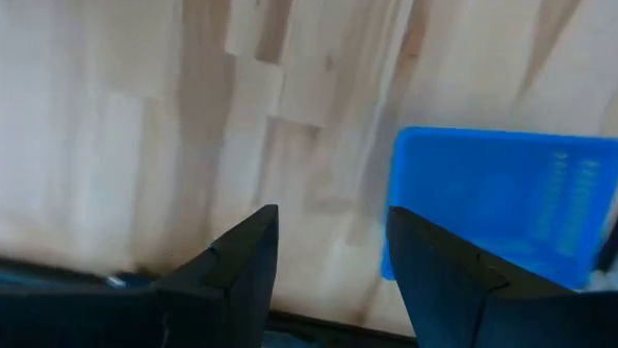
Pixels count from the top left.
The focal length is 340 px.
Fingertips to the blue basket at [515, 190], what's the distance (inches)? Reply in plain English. The blue basket at [515, 190] sits 9.8 in from the gripper's fingertips.
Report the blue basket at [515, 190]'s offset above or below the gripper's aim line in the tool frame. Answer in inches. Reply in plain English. The TCP, moving up or down in the gripper frame to center on the blue basket at [515, 190], needs to go 2.6 in down.
